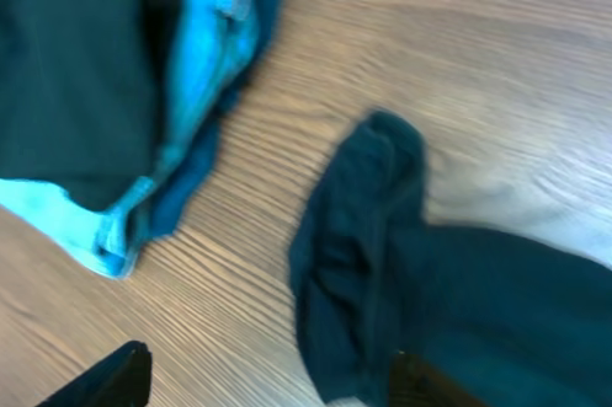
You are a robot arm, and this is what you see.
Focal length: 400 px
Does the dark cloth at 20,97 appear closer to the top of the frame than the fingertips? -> Yes.
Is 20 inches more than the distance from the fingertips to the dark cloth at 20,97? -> Yes.
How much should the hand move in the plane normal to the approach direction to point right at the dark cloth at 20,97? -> Left by 6.3 inches / up by 1.3 inches.
